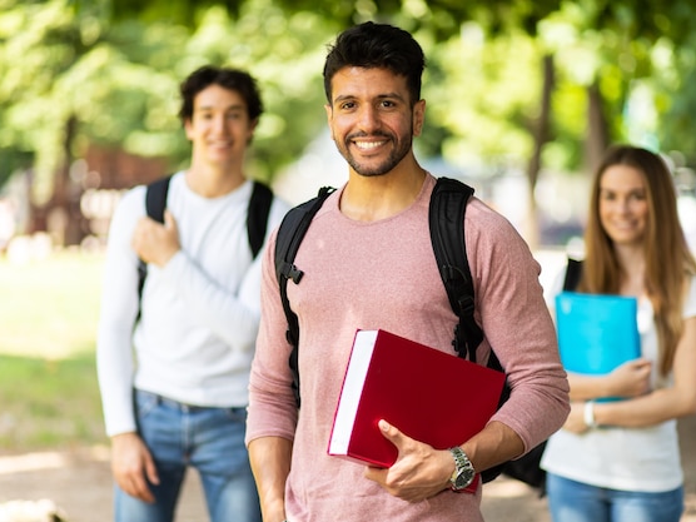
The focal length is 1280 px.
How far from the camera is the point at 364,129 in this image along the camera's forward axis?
9.02 ft

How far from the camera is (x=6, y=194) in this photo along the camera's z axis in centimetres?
6409

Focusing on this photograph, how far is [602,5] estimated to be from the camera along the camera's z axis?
11702mm

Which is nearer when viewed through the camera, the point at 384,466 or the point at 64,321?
the point at 384,466

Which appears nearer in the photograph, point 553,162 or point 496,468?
point 496,468

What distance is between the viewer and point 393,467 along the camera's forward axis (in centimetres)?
253

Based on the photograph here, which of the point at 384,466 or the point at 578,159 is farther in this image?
the point at 578,159

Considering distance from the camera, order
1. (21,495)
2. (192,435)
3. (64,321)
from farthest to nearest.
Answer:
1. (64,321)
2. (21,495)
3. (192,435)

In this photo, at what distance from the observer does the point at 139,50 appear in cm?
3841

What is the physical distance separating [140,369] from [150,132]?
38857 millimetres

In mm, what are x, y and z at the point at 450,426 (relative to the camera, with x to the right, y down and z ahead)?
(210, 341, 2639)

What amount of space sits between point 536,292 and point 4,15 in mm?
31417

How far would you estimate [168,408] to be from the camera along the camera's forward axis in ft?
13.5

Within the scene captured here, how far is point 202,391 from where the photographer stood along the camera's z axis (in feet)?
13.3

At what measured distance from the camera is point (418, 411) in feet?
8.52

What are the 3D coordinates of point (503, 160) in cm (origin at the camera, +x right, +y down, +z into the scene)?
(697, -448, 5718)

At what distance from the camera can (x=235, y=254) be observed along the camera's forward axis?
13.6 ft

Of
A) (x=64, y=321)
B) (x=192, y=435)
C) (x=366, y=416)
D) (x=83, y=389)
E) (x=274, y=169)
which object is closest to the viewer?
(x=366, y=416)

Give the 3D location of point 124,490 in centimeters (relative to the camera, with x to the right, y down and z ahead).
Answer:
(-71, 73, 408)

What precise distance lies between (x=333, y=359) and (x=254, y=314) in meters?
1.22

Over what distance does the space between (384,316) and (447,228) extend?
0.23 metres

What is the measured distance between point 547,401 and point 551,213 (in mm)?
60268

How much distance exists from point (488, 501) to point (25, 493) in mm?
3290
